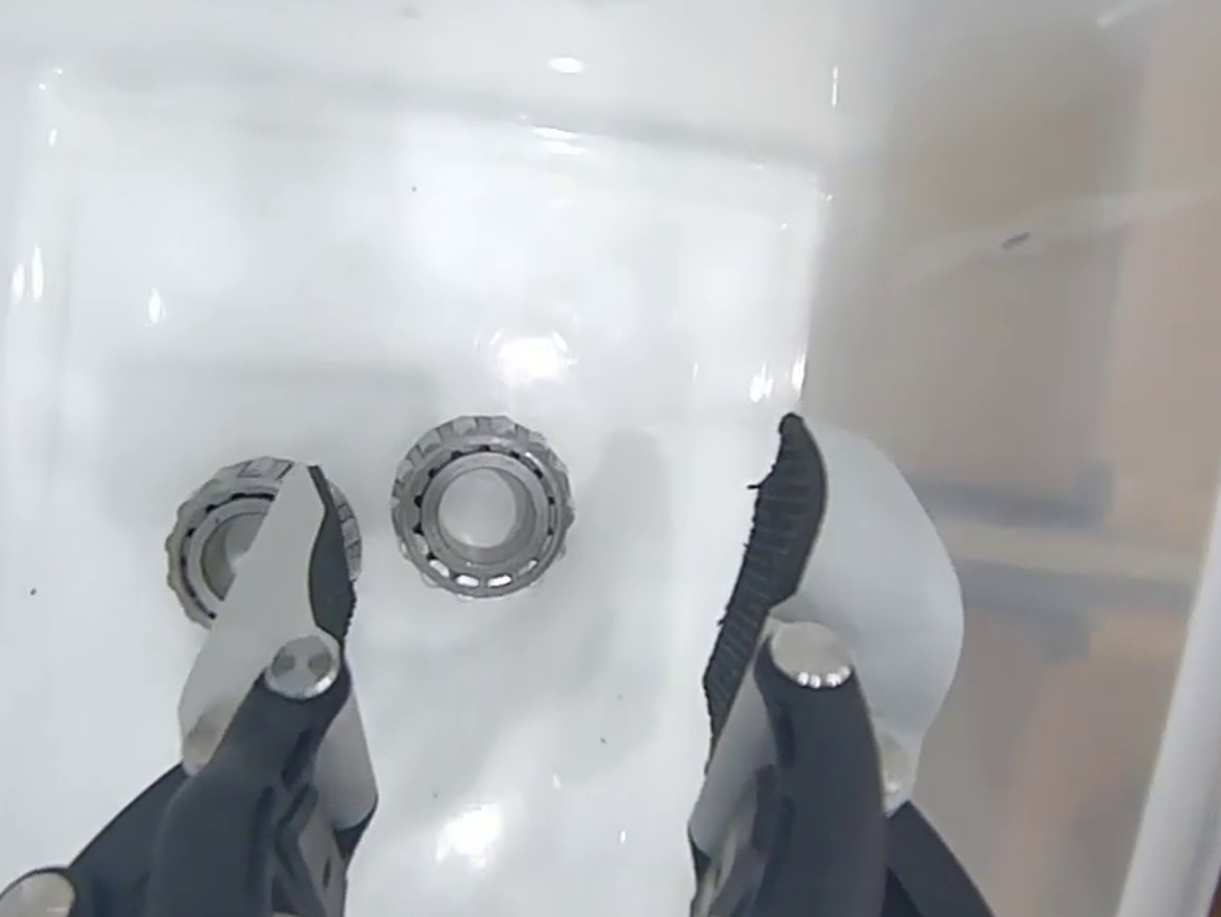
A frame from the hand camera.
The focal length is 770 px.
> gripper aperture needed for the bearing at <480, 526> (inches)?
Approximately 1.4 in
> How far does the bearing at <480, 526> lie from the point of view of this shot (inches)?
Approximately 6.3 in
